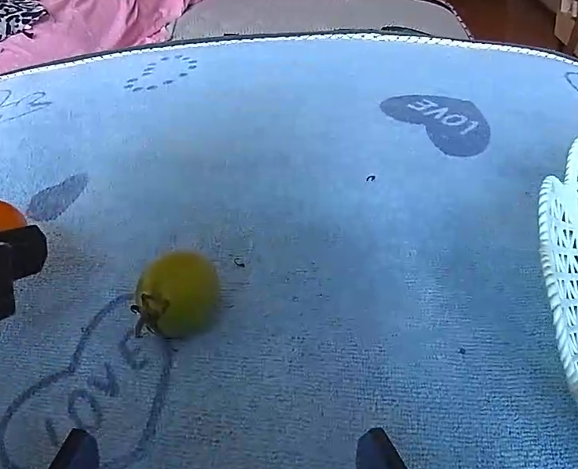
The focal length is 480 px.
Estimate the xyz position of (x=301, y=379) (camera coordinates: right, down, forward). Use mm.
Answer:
(4, 45, 148)

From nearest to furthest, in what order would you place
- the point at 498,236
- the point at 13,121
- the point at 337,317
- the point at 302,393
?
1. the point at 302,393
2. the point at 337,317
3. the point at 498,236
4. the point at 13,121

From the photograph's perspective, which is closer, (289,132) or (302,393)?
(302,393)

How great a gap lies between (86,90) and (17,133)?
0.069 metres

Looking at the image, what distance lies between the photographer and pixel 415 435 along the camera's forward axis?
0.430ft

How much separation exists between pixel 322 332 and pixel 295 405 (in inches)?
1.14

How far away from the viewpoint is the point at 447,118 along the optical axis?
26.9 cm

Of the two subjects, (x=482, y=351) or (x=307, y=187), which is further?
(x=307, y=187)

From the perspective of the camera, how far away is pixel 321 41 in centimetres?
38.7

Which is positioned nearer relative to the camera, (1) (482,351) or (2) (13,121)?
(1) (482,351)

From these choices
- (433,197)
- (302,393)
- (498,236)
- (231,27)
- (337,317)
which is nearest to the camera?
(302,393)

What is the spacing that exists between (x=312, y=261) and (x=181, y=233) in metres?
0.058

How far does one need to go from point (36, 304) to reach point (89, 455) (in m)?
0.101

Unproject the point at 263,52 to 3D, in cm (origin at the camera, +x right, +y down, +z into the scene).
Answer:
(-1.7, -14.9, 37.3)

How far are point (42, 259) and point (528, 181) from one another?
22.2cm

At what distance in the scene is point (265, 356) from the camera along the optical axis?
0.507 feet

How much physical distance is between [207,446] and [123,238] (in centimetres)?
10.5

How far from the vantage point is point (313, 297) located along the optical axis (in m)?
0.172

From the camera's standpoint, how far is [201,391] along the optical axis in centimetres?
14.6

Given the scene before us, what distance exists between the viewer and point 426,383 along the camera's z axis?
0.473 feet

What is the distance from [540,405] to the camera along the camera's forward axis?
0.134 metres

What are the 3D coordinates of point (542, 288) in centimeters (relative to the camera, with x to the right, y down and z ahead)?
(9.9, 1.7, 16.9)

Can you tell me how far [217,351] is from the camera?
0.156 m
